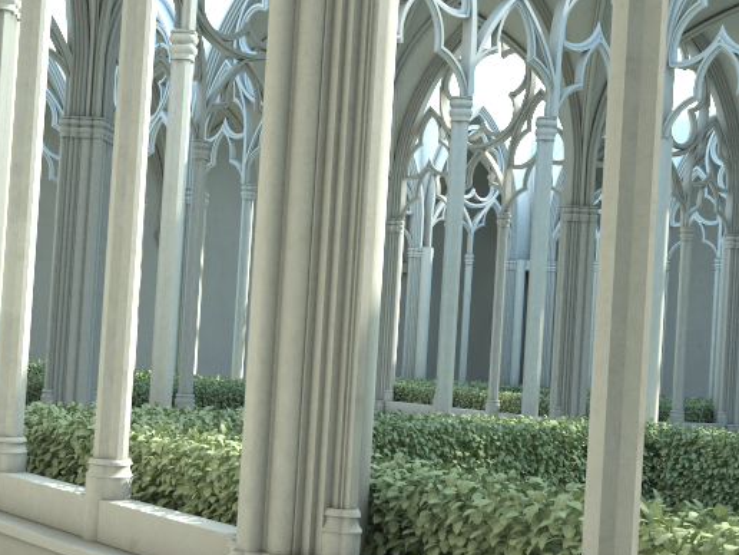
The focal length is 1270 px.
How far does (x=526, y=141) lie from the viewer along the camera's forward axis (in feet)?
116

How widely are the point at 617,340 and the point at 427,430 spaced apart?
6.75 m

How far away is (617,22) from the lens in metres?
4.43

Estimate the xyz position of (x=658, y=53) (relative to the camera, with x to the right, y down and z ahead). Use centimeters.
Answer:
(96, -74, 439)

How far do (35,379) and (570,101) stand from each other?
33.3 feet

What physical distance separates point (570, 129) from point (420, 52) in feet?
12.8

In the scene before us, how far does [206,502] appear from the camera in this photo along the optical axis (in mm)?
6816

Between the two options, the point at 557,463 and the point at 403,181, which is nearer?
the point at 557,463

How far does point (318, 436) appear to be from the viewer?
5.38 metres

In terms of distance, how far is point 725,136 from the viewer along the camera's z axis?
24093 millimetres

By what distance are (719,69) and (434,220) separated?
891 centimetres

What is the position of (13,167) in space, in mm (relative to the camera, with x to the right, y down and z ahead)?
(-2229, -694, 7823)

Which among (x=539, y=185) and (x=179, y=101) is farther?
(x=539, y=185)

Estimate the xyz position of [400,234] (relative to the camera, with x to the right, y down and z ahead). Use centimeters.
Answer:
(57, -82, 2451)

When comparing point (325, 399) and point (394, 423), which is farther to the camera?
point (394, 423)

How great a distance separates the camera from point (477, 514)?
527cm

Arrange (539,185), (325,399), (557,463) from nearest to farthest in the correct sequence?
(325,399) → (557,463) → (539,185)

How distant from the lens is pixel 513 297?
32672 mm

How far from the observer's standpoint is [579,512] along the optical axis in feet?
16.3

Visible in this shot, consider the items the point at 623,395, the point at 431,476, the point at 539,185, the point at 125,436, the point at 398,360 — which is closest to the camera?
the point at 623,395

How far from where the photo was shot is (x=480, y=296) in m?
38.1

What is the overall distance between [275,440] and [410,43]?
13.5m

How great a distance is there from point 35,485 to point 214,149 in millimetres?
14297
